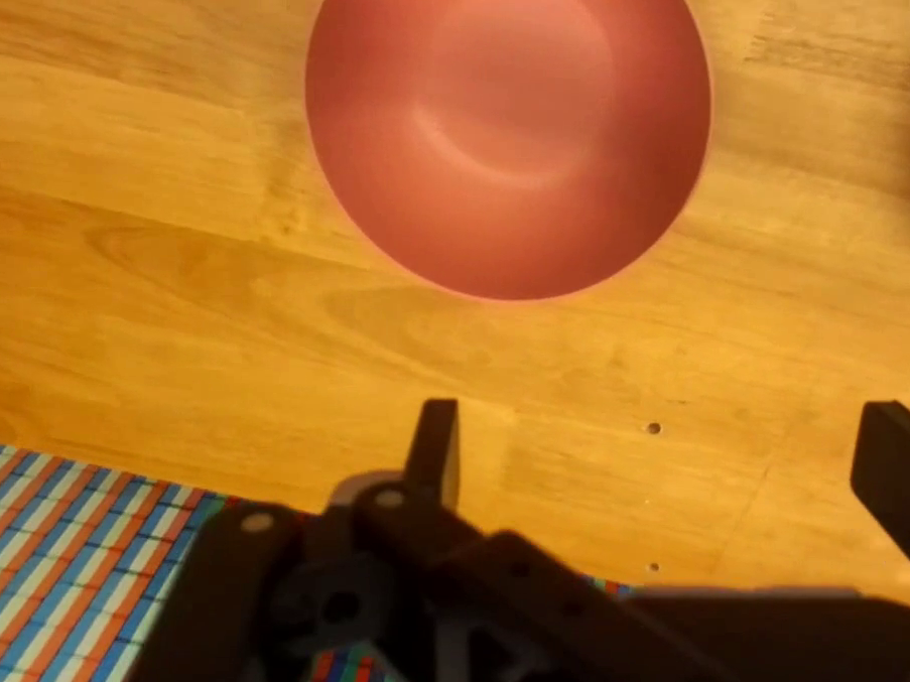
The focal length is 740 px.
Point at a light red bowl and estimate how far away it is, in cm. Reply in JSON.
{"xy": [508, 95], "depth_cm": 36.0}
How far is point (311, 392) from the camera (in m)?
0.486
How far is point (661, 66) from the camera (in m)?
0.328
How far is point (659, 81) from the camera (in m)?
0.333
